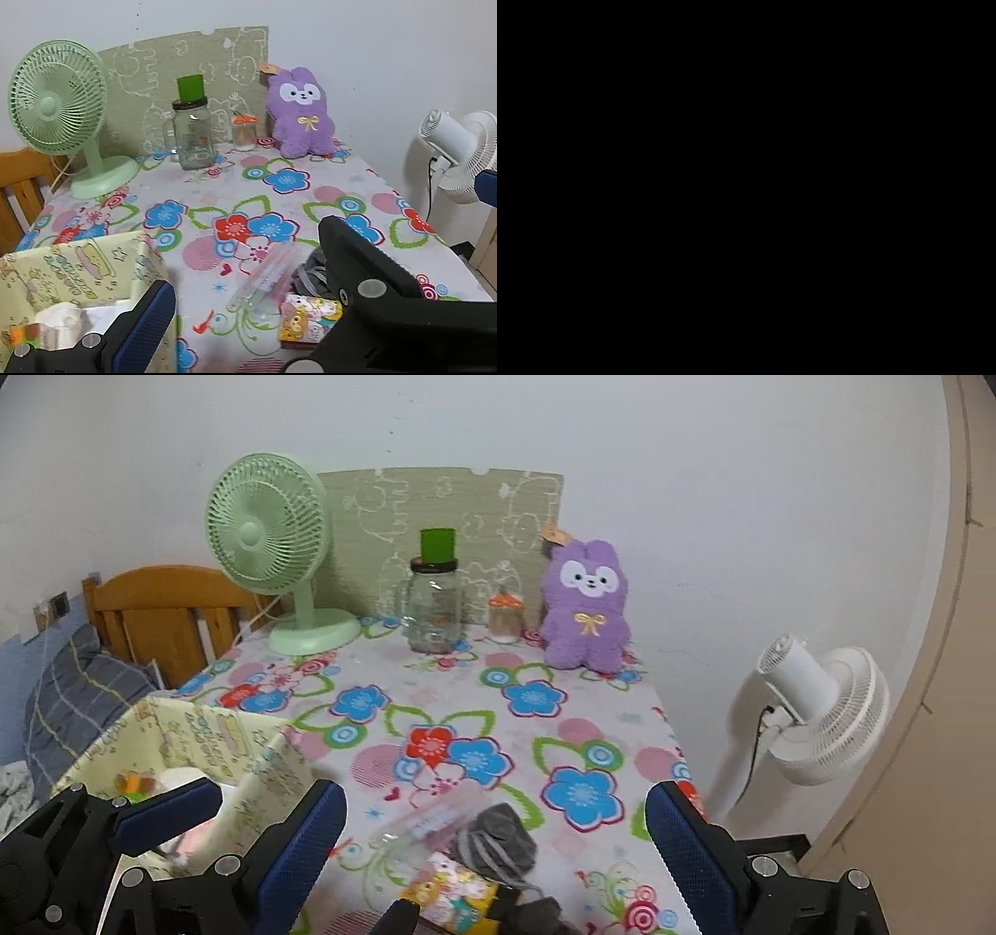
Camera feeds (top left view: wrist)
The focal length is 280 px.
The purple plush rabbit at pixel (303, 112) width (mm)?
123

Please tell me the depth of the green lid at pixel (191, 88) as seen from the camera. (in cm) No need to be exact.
46

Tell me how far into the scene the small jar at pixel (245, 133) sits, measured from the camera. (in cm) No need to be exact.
59

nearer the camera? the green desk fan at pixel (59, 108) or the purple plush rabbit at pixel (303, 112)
green desk fan

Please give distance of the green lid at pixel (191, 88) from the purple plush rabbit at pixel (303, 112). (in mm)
230

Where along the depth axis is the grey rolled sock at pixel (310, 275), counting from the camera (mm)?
257

